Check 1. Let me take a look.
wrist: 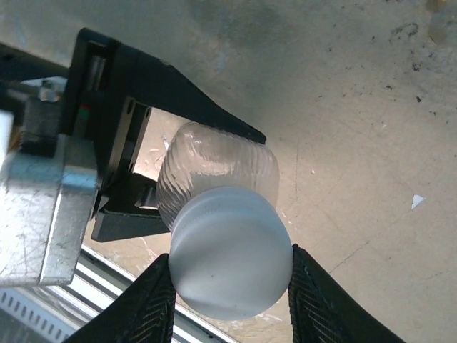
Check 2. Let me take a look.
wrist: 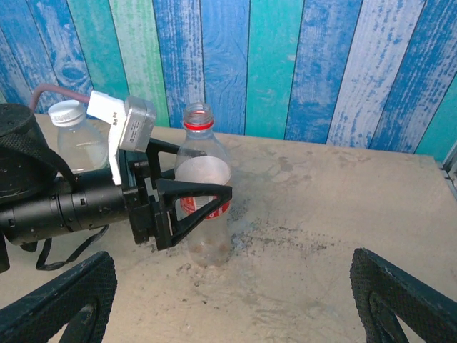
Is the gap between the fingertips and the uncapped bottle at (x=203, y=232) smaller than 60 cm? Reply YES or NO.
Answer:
YES
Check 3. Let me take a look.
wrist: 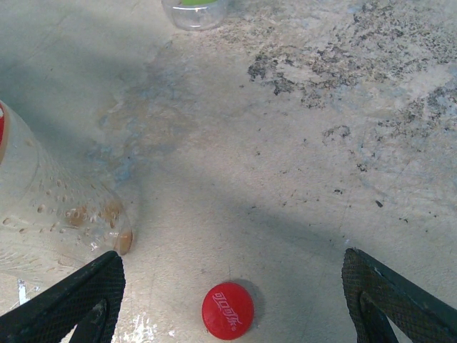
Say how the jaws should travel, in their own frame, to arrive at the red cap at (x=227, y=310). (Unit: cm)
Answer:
left 0.2, then down 6.8, then forward 3.1
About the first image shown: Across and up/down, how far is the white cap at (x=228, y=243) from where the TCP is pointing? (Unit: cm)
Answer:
left 0.1, then up 1.4
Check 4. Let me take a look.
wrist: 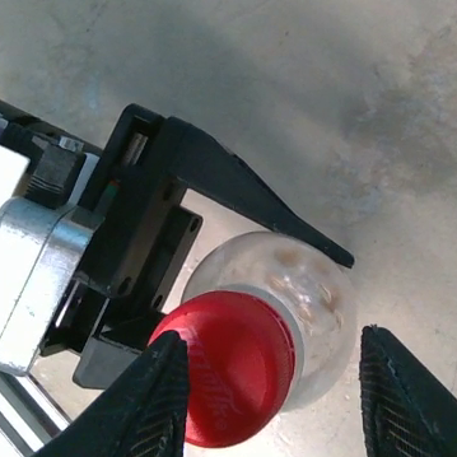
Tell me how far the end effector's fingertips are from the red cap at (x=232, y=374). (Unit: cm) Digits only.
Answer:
1.2
